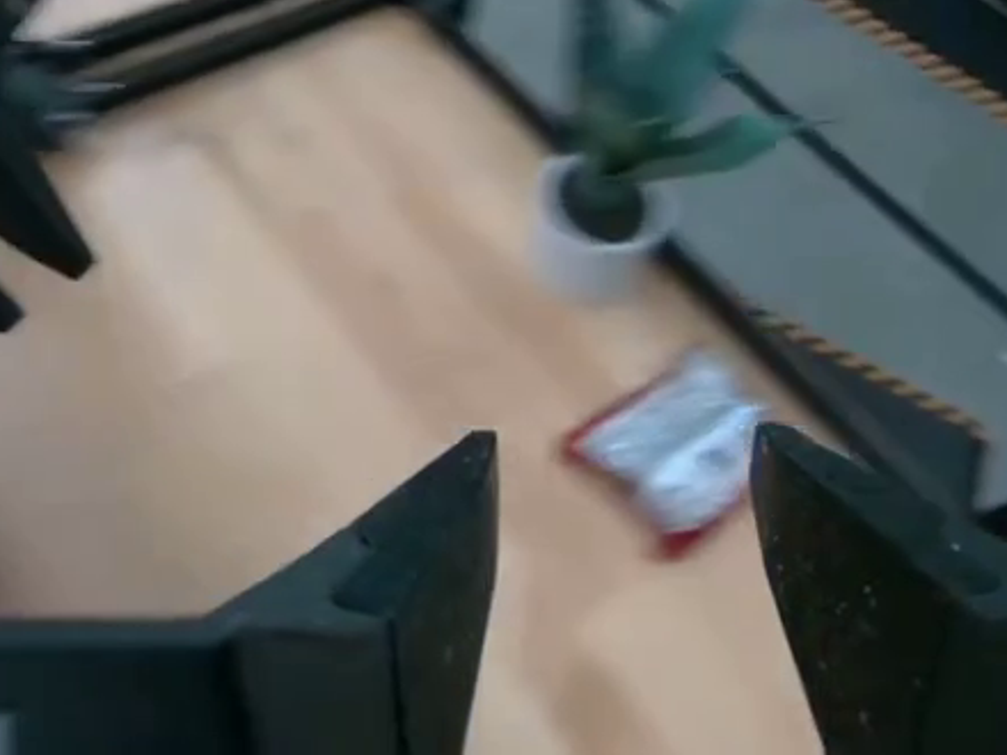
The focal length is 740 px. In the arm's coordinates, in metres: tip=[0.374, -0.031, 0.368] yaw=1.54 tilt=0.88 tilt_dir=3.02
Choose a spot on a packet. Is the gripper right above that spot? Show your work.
Packet: at (676, 451)
Going straight down, the gripper lands at: (497, 689)
Offset right in the picture ≈ 0.114 m
Offset up in the picture ≈ 0.148 m
Picture right, in the arm's axes = (cos(yaw), sin(yaw)) = (cos(1.54), sin(1.54)) = (0.031, 1.000)
Picture up, in the arm's axes = (-sin(yaw), cos(yaw)) = (-1.000, 0.031)
Move = offset right × picture right + offset up × picture up = 0.114 × (0.031, 1.000) + 0.148 × (-1.000, 0.031) = (-0.144, 0.119) m
Goal = tip + move = (0.374, -0.031) + (-0.144, 0.119) = (0.230, 0.088) m
Distance to move = √((-0.144)² + 0.119²) = 0.187 m
Lined up (within 0.02 m)? 0.187 ≥ 0.02, so no
